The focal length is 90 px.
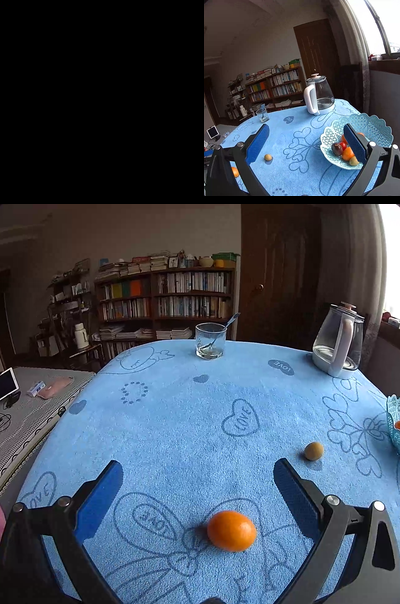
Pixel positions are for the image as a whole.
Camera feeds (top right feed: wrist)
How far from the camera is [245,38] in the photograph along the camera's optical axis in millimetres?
2046

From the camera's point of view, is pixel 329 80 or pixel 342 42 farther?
pixel 329 80

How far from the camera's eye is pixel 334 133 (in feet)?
0.918

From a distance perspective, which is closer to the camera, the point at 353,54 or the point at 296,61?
the point at 353,54

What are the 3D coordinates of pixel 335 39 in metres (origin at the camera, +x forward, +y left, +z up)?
(1.439, -0.640, 1.117)

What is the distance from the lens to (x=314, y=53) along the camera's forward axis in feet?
5.994

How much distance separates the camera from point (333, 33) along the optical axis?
1.430 metres

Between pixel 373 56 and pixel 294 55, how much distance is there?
5.276 feet

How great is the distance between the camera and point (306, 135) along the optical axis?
1.129 feet

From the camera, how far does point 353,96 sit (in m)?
1.194

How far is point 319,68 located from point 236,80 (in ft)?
8.523

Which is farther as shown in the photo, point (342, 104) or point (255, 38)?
point (255, 38)

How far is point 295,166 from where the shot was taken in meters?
0.217

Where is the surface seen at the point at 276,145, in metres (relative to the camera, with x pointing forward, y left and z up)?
(0.322, 0.103, -0.189)

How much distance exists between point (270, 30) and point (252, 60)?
0.969 metres

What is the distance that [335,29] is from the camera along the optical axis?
1248mm

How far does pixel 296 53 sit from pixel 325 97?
1.764 m
